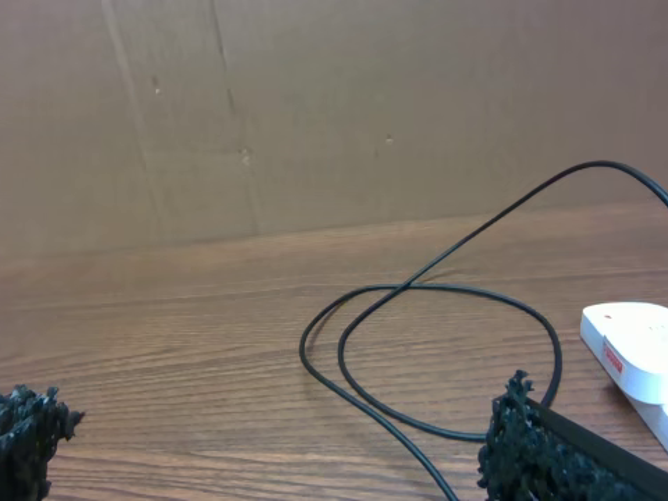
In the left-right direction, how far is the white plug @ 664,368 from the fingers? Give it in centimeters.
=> Right: 21.6 cm.
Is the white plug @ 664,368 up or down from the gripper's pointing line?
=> Down.
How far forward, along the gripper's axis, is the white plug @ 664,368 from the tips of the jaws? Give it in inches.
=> 5.1 in.
